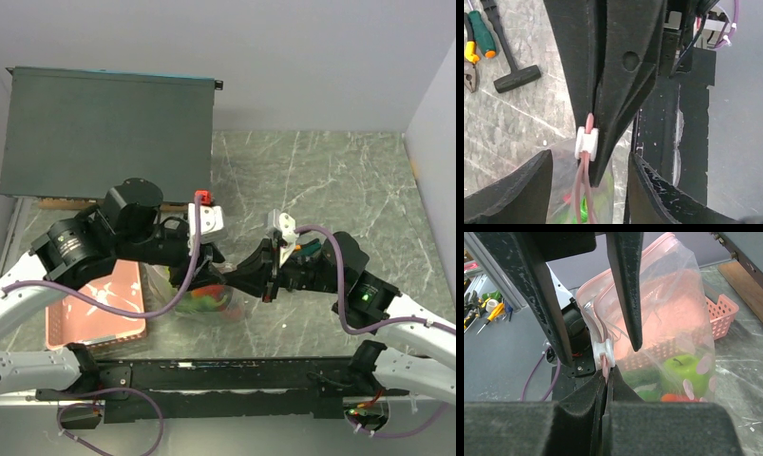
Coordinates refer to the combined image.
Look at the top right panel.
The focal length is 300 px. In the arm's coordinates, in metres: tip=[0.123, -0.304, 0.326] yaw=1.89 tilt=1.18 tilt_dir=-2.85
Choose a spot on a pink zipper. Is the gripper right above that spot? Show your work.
Pink zipper: pixel (585, 162)
Spot straight below the gripper: (589, 161)
Error right in the picture ≈ -0.002 m
Error up in the picture ≈ 0.000 m
Picture right, in the arm's axes = (cos(yaw), sin(yaw)) = (cos(1.89), sin(1.89)) = (-0.314, 0.949)
Picture up, in the arm's axes = (-sin(yaw), cos(yaw)) = (-0.949, -0.314)
Move = error right × picture right + error up × picture up = -0.002 × (-0.314, 0.949) + 0.000 × (-0.949, -0.314) = (0.001, -0.002) m
Target = tip + move = (0.123, -0.304) + (0.001, -0.002) = (0.124, -0.306) m
Distance to move = √(0.001² + (-0.002)²) = 0.002 m
Lined up (within 0.02 m)? 0.002 < 0.02, so yes
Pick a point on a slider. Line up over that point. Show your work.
Slider: pixel (587, 142)
Spot straight below the gripper: (589, 161)
Error right in the picture ≈ -0.002 m
Error up in the picture ≈ 0.009 m
Picture right, in the arm's axes = (cos(yaw), sin(yaw)) = (cos(1.89), sin(1.89)) = (-0.314, 0.949)
Picture up, in the arm's axes = (-sin(yaw), cos(yaw)) = (-0.949, -0.314)
Move = error right × picture right + error up × picture up = -0.002 × (-0.314, 0.949) + 0.009 × (-0.949, -0.314) = (-0.008, -0.005) m
Target = tip + move = (0.123, -0.304) + (-0.008, -0.005) = (0.115, -0.309) m
Distance to move = √((-0.008)² + (-0.005)²) = 0.009 m
Lined up already (within 0.02 m)? 0.009 < 0.02, so yes
